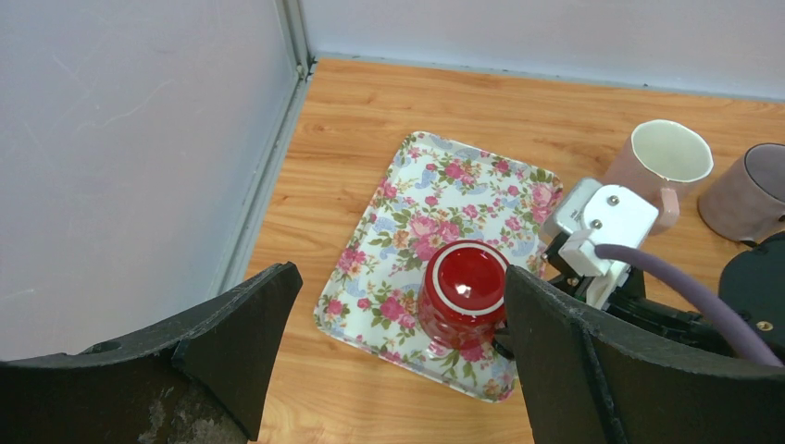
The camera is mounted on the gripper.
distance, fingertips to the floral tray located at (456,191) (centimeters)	37
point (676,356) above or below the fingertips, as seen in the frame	below
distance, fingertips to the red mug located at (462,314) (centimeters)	21
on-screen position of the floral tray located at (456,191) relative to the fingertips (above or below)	above
